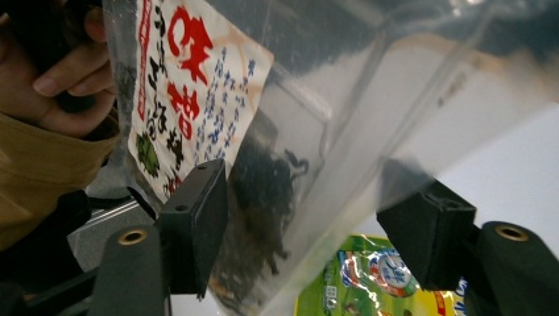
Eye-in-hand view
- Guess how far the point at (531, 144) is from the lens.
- 32.0cm
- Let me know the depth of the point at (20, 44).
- 19.1cm
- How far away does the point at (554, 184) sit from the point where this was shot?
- 28.1cm
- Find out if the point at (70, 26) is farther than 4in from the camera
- Yes
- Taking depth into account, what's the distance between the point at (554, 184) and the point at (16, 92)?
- 47.4cm
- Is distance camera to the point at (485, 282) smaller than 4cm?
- No
